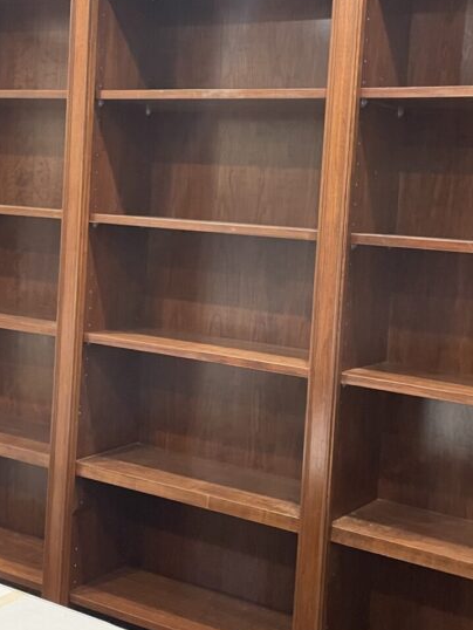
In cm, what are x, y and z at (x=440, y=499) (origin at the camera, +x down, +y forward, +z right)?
(48, 241, 54)

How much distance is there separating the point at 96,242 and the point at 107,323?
243 mm

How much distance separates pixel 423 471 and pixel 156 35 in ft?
4.88

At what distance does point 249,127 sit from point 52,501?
4.05 feet

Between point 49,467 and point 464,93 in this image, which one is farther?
point 49,467

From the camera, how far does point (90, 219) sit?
103 inches

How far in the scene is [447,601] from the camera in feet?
7.94

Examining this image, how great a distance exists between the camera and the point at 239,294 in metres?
2.70

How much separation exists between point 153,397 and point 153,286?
1.14ft

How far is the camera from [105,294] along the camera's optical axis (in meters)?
2.72

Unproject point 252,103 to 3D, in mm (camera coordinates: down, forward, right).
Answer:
(-587, 2536, 44)

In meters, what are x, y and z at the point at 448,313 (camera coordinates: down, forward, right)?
(0.00, 2.37, 0.55)

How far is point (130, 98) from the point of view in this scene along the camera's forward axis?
255 cm

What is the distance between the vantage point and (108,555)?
9.38 feet

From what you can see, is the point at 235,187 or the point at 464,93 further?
the point at 235,187

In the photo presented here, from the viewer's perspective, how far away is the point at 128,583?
2.81 metres

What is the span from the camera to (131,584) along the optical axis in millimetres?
2804

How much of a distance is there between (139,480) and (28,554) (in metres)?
0.67

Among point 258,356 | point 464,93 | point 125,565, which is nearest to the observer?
point 464,93

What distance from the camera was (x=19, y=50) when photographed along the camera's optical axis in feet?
10.1

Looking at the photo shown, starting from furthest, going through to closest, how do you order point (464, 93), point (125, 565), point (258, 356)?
point (125, 565), point (258, 356), point (464, 93)

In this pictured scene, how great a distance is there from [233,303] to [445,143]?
774 mm
